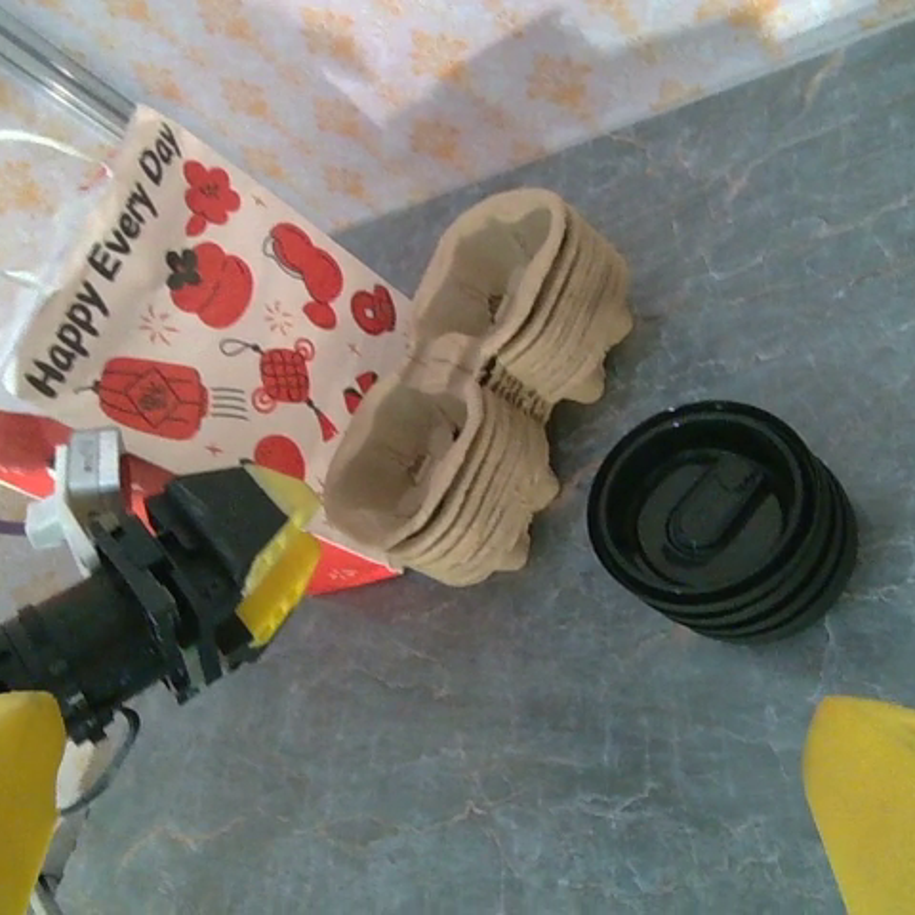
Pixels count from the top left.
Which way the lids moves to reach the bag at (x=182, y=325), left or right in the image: left.
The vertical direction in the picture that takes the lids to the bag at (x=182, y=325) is up.
